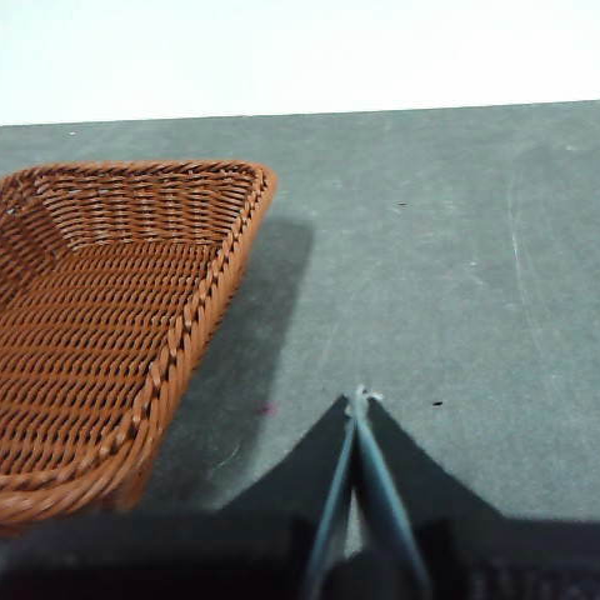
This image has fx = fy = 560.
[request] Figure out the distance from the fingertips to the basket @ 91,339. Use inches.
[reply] 9.6 inches
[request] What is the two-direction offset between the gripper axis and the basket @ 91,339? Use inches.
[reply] 6.0 inches to the left, 2.6 inches down
